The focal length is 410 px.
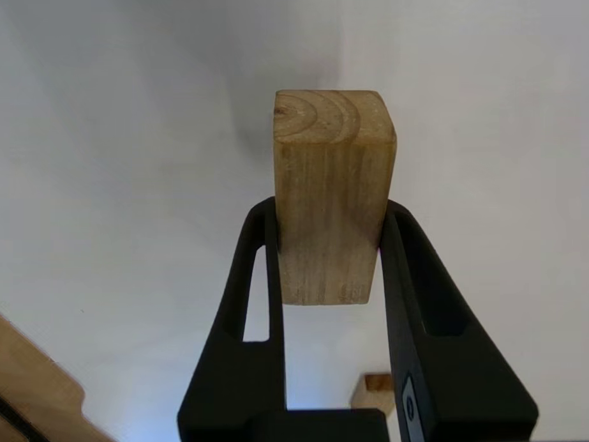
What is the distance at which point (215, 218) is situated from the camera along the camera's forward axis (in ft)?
0.606

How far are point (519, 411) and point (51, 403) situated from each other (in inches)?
13.55

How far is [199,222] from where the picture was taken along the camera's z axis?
18.6 centimetres

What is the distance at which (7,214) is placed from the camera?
0.570 feet

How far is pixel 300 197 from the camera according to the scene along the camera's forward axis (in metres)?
0.102

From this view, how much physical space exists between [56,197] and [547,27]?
0.193m

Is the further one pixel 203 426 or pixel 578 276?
pixel 578 276

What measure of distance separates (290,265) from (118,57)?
8.6 centimetres

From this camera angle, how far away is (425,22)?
133mm

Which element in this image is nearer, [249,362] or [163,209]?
[249,362]

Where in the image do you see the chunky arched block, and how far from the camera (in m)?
(330,193), 0.101 m

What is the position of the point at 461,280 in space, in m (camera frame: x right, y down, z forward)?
(0.096, 0.034, 0.233)

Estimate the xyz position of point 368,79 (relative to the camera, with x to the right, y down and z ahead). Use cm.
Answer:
(2.6, -5.0, 14.5)

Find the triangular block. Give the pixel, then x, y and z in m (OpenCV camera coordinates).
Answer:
(372, 392), at (0.060, 0.131, 0.310)

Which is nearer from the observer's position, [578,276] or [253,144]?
[253,144]

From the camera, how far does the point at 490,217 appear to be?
199mm

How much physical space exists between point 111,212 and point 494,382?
160 millimetres

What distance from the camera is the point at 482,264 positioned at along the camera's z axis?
8.86 inches

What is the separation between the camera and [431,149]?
168mm
